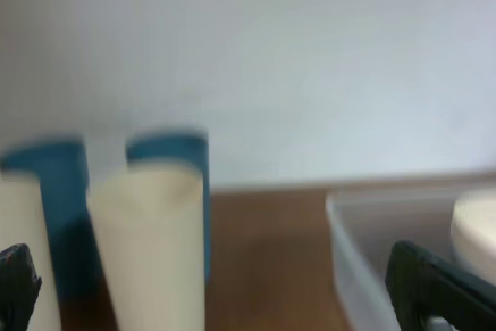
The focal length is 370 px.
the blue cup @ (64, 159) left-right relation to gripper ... Left.
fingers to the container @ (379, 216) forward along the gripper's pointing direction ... 9.4in.
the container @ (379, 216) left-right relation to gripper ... Right.
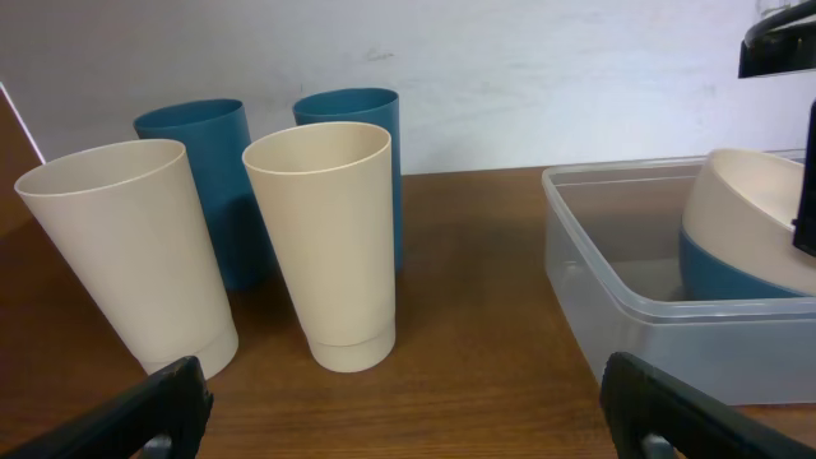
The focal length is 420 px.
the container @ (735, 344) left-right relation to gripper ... Right.
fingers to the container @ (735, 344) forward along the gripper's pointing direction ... 4.1in.
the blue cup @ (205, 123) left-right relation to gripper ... Left.
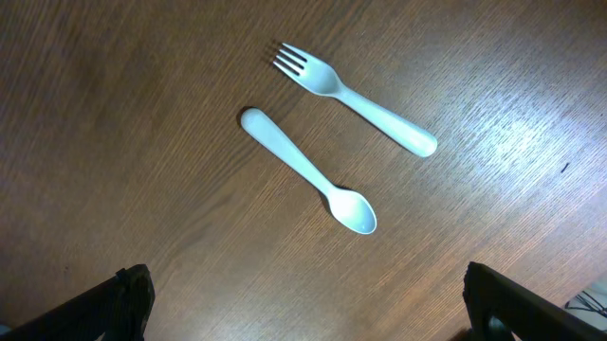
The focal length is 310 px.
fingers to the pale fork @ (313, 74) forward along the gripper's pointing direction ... 7.4in.
